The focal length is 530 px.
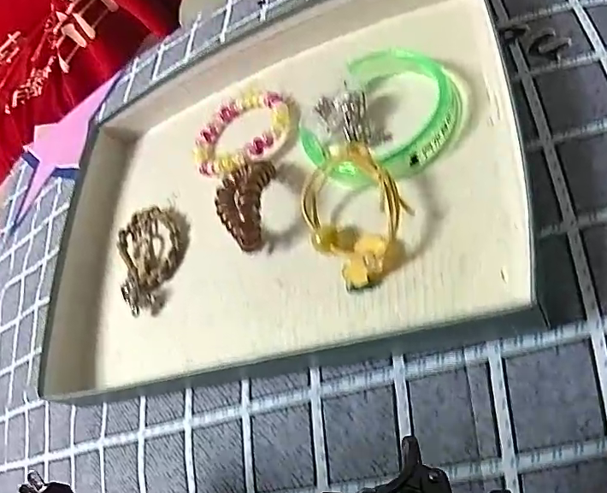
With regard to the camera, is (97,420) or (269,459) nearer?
(269,459)

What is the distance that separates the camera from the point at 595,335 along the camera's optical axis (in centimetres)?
16.5

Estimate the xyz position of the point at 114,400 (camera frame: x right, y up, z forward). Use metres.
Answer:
(-0.113, -0.082, 0.285)

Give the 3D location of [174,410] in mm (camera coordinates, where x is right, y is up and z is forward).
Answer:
(-70, -83, 265)

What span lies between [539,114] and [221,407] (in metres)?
0.203

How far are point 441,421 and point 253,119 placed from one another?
8.44 inches

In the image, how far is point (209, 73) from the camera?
345 mm

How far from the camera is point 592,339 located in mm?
165

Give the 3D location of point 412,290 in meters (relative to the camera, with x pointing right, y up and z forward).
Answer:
(0.044, -0.018, 0.211)

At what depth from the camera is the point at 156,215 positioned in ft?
1.046

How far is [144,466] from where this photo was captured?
264 mm

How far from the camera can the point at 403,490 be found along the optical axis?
0.385ft

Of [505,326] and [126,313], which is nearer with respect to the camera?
[505,326]

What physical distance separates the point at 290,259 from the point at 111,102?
0.328 metres

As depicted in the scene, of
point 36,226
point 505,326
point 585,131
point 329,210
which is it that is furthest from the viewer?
point 36,226

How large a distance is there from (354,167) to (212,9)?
0.971ft

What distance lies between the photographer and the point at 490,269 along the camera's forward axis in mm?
197

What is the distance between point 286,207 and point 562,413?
0.166 m

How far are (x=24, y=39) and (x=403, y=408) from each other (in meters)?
1.629

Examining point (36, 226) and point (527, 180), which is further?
point (36, 226)

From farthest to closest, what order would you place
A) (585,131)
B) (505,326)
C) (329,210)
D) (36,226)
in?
(36,226) > (329,210) > (585,131) > (505,326)

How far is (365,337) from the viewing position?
17.7 centimetres

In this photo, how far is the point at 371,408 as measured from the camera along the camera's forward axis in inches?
7.96
